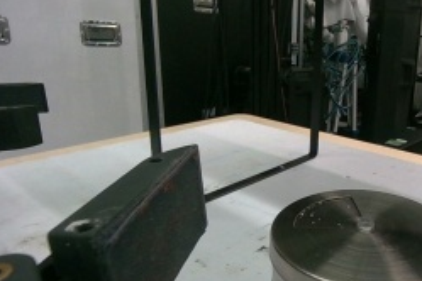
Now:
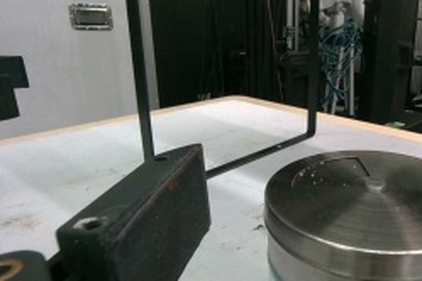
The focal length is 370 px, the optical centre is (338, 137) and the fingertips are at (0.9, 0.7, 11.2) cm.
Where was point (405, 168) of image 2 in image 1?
[392, 208]
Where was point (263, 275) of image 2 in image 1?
out of view
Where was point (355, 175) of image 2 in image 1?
[349, 216]
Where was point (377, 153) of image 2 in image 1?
[368, 192]
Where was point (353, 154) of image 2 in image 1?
[348, 194]
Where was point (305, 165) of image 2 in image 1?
[306, 204]
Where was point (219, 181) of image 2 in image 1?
[224, 202]
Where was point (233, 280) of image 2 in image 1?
out of view
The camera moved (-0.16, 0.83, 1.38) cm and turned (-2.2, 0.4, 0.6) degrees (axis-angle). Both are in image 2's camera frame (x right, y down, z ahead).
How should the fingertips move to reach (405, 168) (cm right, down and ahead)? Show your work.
In image 1: (392, 208)
Lens distortion: small
With the camera's turn undone = (392, 208) rotated by (2.2, -0.4, -0.6) degrees = (390, 193)
Parallax in y = 193 - 168 = 25 px
Pixels from centre = 193 - 137 = 56 px
Depth = (focal length * move down - pixels from centre * move ahead) / parallax = (370 * 0.83 - 56 * 1.38) / 25 = (307.1 - 77.28) / 25 = 229.82 / 25 = 9.2 cm
Right of the camera = (x - centre x) * depth / focal length = (405 - 338) * 9.2 / 370 = 1.7 cm
Down from the camera = (y - centre y) * depth / focal length = (168 - 137) * 9.2 / 370 = 0.8 cm
From the fingertips = (right, down, depth) - fingertips = (1.7, 0.8, 9.2) - (0.9, 0.7, 11.2) = (0.8, 0.1, -2.0) cm
Would the fingertips close on that exact spot? yes
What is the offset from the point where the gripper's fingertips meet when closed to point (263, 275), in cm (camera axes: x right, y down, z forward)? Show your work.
In image 1: out of view, so can't triangulate
Estimated depth ~ 20.3 cm
Right of the camera = (x - centre x) * depth / focal length = (263 - 338) * 20.3 / 370 = -4.1 cm
Down from the camera = (y - centre y) * depth / focal length = (275 - 137) * 20.3 / 370 = 7.6 cm
From the fingertips = (right, down, depth) - fingertips = (-4.1, 7.6, 20.3) - (0.9, 0.7, 11.2) = (-5.0, 6.9, 9.1) cm
Would the fingertips close on that exact spot? no
